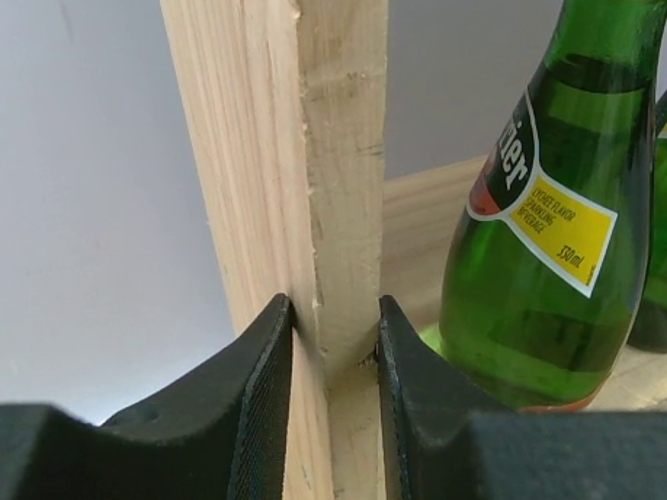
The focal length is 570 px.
[request] distance from camera to the surface at (356, 252)?
Options: 80 mm | 113 mm
[reply] 113 mm
[request] What is the distance between the surface at (477, 92) and the surface at (356, 252), measured point to point?
Options: 166 mm | 362 mm
[reply] 362 mm
[request] How far away from the viewer does the surface at (346, 93) sit?
Options: 44 mm | 93 mm
[reply] 93 mm
[request] Which one is more in the foreground, the surface at (494, 292) or the surface at (85, 118)?
Options: the surface at (85, 118) | the surface at (494, 292)
[reply] the surface at (494, 292)
[request] How far would I have to move to get from the surface at (298, 147) to the surface at (234, 228) in a straight line?
Options: 118 mm | 61 mm | 453 mm | 232 mm
[reply] 118 mm
[request] From the camera's point of view, which is nearer: the surface at (298, 147) or the surface at (477, 92)?
Options: the surface at (298, 147) | the surface at (477, 92)
[reply] the surface at (298, 147)
[request] Along the viewing direction, how far away is the surface at (234, 228)?
Options: 147 mm | 214 mm
[reply] 214 mm
[request] Not the pixel distance, the real one: how far is the surface at (85, 118) from the surface at (494, 292)?
Options: 265 mm | 157 mm | 446 mm
[reply] 265 mm
